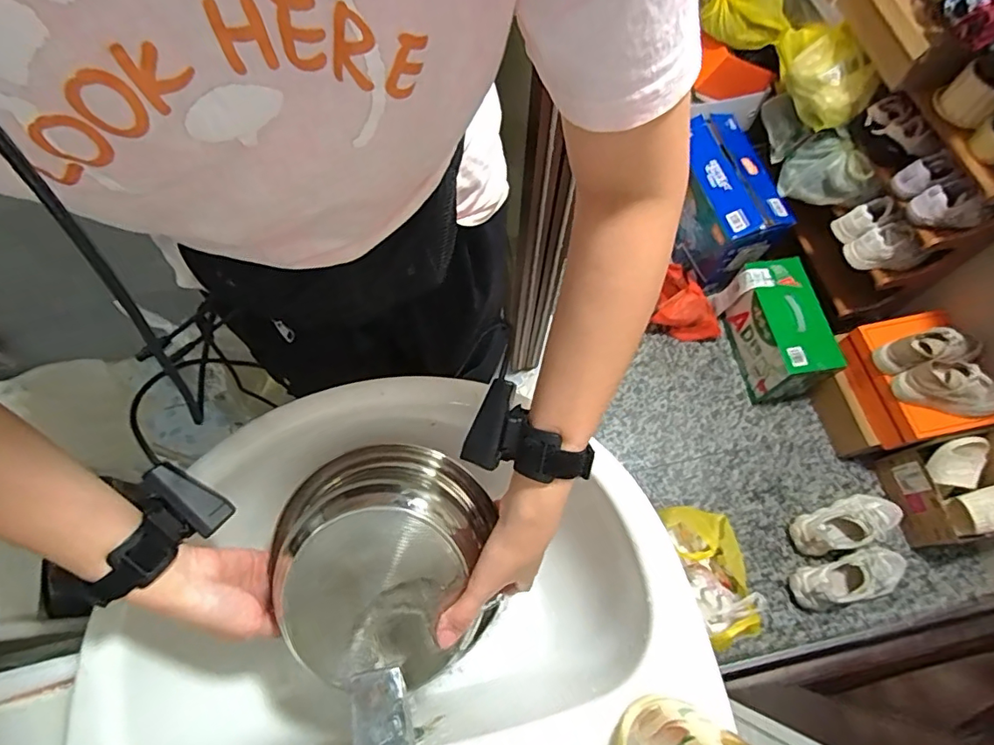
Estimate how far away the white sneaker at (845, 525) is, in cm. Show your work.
Opposite edges: (791, 543), (900, 508)
Physical span across the line of sight ≈ 28.6 cm
Span in pixels = √((900 - 791)² + (543 - 508)²) = 114 px
Focal length ≈ 520 px
Depth = focal length · physical span / span in pixels = 520 · 28.6 / 114 = 130.5 cm
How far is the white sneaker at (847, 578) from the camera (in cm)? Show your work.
Opposite edges: (791, 596), (907, 563)
Physical span across the line of sight ≈ 29.1 cm
Span in pixels = √((907 - 791)² + (596 - 563)²) = 121 px
Depth = focal length · physical span / span in pixels = 520 · 29.1 / 121 = 125.1 cm
